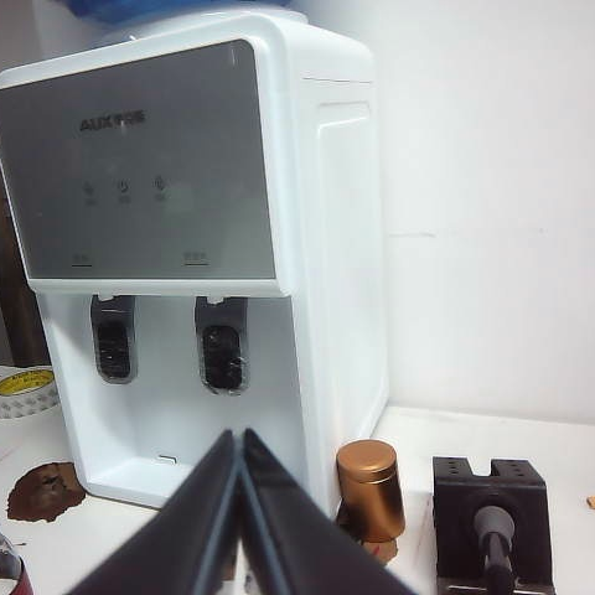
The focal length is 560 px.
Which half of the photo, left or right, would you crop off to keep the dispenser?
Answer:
Right
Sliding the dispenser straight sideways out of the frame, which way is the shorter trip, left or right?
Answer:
Left
